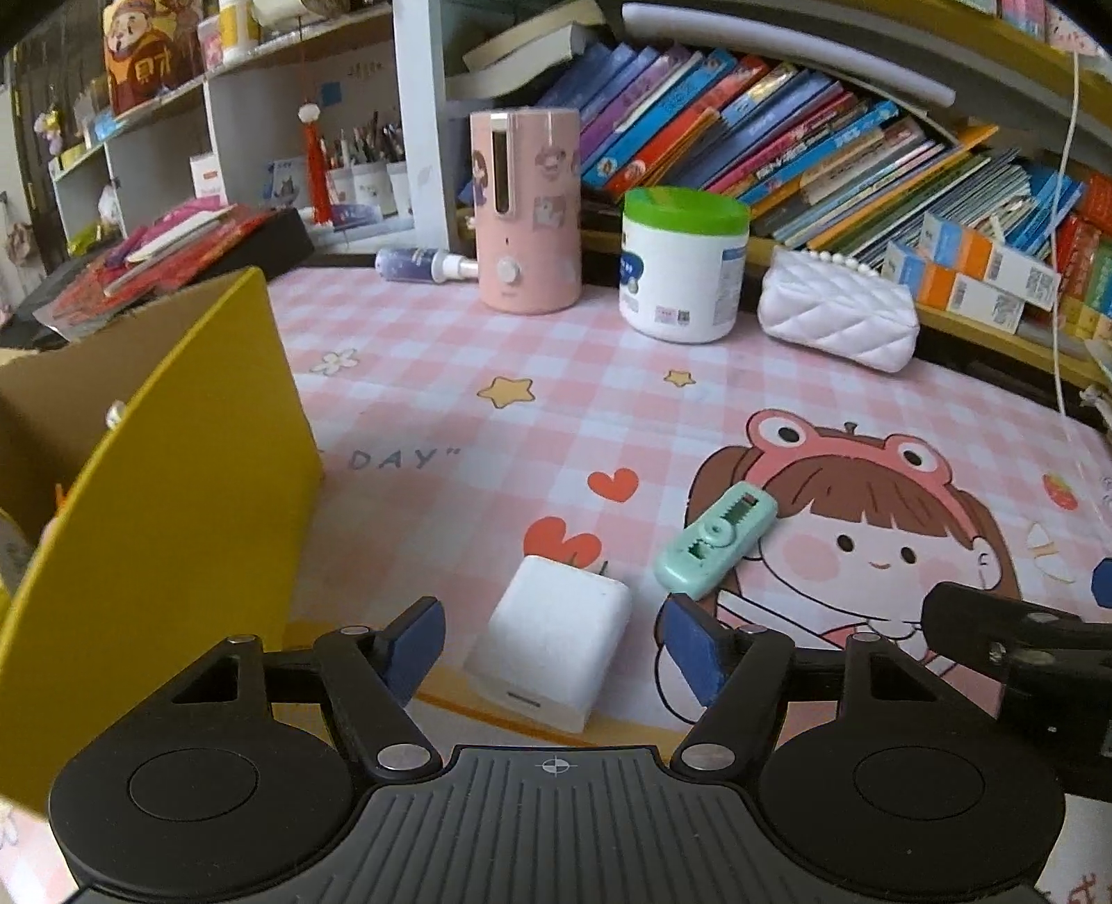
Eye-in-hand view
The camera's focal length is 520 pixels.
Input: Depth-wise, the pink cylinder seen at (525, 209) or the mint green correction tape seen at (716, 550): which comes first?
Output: the mint green correction tape
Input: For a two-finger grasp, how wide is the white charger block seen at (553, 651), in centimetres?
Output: ~4.3 centimetres
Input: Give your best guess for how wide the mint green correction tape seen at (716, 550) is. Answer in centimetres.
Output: ~2.5 centimetres
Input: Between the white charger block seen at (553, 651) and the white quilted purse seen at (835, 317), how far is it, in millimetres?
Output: ~308 millimetres
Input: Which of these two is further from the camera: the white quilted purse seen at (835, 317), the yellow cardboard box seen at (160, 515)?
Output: the white quilted purse
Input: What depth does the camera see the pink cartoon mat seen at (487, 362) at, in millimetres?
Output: ~345 millimetres
